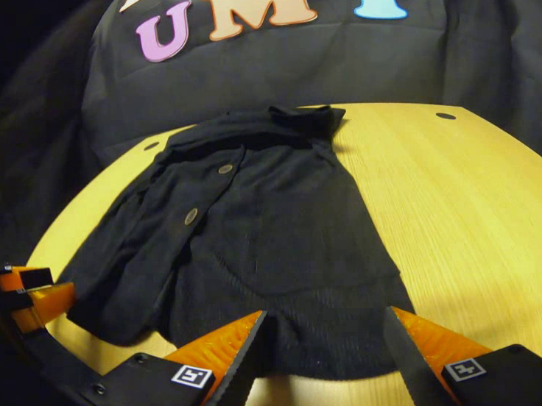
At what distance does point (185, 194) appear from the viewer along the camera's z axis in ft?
0.976

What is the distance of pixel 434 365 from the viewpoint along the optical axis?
0.189 feet

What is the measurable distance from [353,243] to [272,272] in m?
0.072

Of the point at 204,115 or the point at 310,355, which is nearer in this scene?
the point at 310,355

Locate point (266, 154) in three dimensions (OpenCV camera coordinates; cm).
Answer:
(-0.7, -7.8, 33.9)

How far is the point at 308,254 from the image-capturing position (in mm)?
190

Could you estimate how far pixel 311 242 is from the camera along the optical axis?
0.199m

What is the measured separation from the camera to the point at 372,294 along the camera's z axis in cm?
14.4

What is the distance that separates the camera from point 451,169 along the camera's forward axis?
24.1cm

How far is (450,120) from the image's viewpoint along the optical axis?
0.385 m

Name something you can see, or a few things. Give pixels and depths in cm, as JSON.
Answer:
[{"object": "garment", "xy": [264, 237], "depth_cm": 21.5}]

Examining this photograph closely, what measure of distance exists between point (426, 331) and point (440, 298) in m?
0.054

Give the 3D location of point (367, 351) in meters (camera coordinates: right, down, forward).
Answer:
(0.055, 0.101, 0.111)

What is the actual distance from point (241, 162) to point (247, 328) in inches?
10.24

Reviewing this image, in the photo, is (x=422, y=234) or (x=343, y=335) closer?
(x=343, y=335)

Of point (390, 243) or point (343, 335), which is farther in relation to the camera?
point (390, 243)

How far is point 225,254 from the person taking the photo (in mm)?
207

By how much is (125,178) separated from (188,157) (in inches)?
7.81
